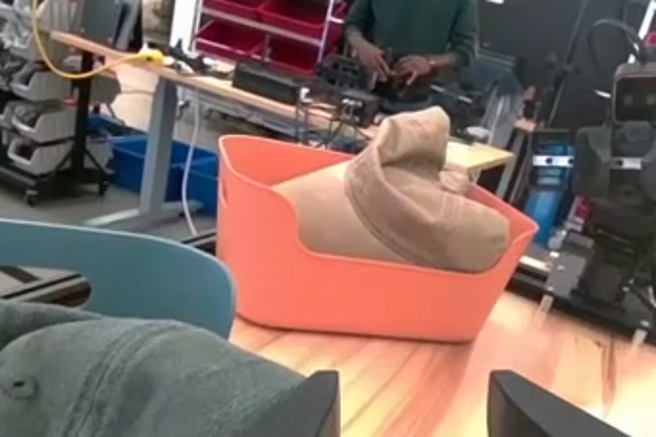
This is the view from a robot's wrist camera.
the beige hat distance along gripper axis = 410 millimetres
